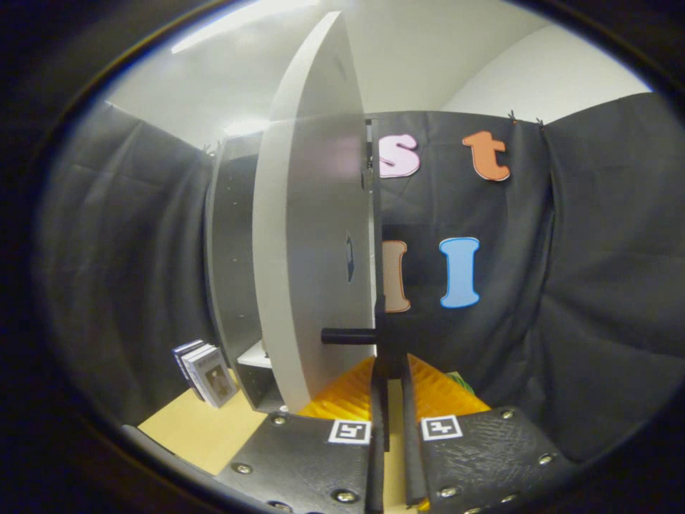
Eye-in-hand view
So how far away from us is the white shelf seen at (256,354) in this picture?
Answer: About 52.8 cm.
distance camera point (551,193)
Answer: About 64.2 cm.
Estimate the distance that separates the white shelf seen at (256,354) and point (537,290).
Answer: About 104.3 cm.
